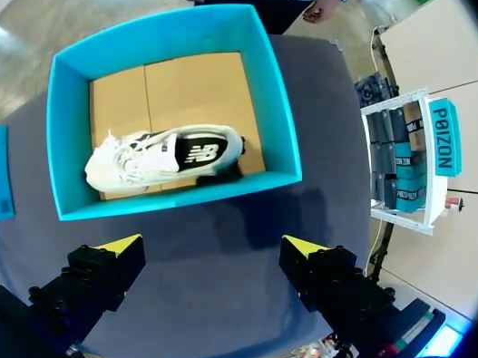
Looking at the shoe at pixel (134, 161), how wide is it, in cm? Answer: Just about 7.2 centimetres.
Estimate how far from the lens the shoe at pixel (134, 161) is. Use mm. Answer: The shoe at pixel (134, 161) sits about 271 millimetres away.
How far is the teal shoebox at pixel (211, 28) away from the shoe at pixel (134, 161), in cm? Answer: Straight line: 27.0 centimetres.
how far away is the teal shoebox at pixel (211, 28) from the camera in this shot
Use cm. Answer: About 27.8 centimetres.
